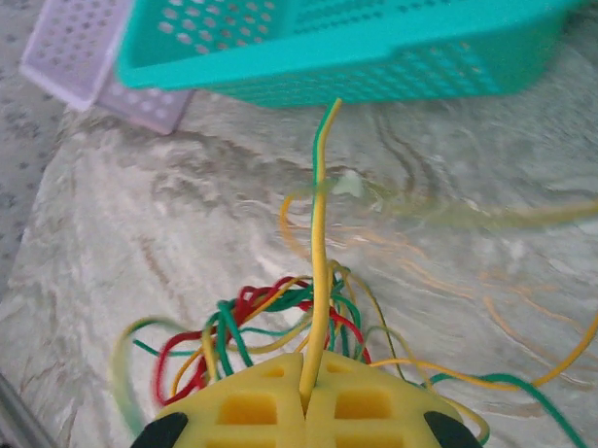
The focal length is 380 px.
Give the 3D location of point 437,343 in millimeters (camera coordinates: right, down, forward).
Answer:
(70, 61, 191)

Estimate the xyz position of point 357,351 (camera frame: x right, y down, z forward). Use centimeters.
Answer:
(3.2, 7.1, 20.9)

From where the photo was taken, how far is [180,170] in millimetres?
358

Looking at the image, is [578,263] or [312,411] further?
[578,263]

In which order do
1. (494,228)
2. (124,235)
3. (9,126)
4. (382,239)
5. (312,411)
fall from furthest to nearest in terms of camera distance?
1. (9,126)
2. (124,235)
3. (382,239)
4. (494,228)
5. (312,411)

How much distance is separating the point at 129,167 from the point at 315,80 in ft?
0.94

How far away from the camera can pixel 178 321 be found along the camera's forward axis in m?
0.31

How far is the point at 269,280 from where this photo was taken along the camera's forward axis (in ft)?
0.87

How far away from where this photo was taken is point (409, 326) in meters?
0.20

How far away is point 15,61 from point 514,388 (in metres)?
0.73

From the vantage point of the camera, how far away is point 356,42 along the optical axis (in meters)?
0.13

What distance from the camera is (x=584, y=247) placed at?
0.17 metres

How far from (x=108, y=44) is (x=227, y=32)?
32.2 centimetres

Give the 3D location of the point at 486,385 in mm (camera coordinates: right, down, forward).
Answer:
(86, 74, 171)

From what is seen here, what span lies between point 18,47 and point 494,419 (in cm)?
73.6

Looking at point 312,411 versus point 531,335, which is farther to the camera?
point 531,335

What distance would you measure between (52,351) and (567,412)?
0.48 meters

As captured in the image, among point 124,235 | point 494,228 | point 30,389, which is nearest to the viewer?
point 494,228

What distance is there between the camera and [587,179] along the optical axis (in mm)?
170

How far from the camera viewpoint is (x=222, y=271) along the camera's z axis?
29.3 centimetres

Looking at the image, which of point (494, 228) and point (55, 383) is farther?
point (55, 383)

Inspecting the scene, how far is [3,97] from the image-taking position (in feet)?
1.84

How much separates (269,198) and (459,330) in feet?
0.51
